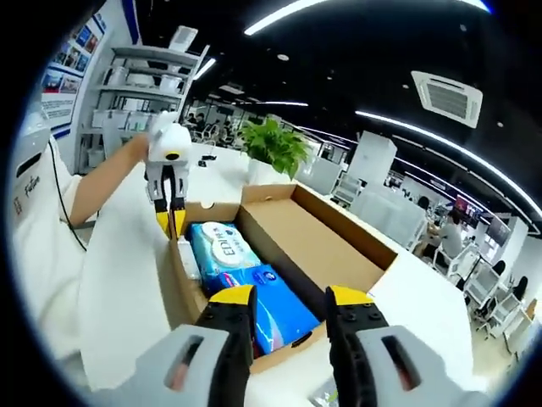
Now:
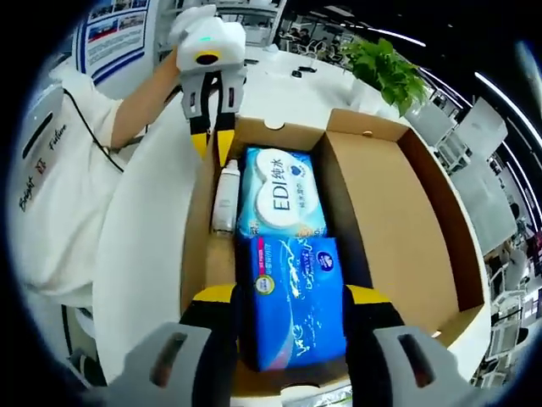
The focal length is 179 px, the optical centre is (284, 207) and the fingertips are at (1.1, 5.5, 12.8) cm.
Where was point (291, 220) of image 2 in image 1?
[238, 259]
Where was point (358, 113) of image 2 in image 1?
[260, 185]
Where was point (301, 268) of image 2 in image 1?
[257, 282]
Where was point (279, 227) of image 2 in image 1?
[233, 265]
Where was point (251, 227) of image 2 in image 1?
[215, 269]
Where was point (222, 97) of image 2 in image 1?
[174, 185]
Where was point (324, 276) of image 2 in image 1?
[273, 283]
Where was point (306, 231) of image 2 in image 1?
[250, 265]
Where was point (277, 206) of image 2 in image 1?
[227, 253]
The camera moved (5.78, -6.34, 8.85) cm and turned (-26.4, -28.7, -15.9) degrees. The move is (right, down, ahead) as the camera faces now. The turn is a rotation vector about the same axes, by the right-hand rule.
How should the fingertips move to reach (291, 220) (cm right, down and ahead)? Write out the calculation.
In image 1: (238, 259)
Lens distortion: too large to triangulate
Estimated depth ≈ 18.7 cm
Right of the camera = (x − centre x) × depth / focal length = (291 − 284) × 18.7 / 179 = 0.7 cm
Down from the camera = (y − centre y) × depth / focal length = (220 − 207) × 18.7 / 179 = 1.4 cm
From the fingertips = (right, down, depth) − fingertips = (0.7, 1.4, 18.7) − (1.1, 5.5, 12.8) = (-0.4, -4.1, 5.9) cm
Would the fingertips close on that exact spot? no
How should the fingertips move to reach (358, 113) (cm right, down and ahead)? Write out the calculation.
In image 1: (260, 185)
Lens distortion: too large to triangulate
Estimated depth ≈ 22.2 cm
Right of the camera ≈ 11.0 cm
Down from the camera ≈ -13.9 cm
From the fingertips = (right, down, depth) − fingertips = (11.0, -13.9, 22.2) − (1.1, 5.5, 12.8) = (9.9, -19.4, 9.4) cm
Would the fingertips close on that exact spot? no
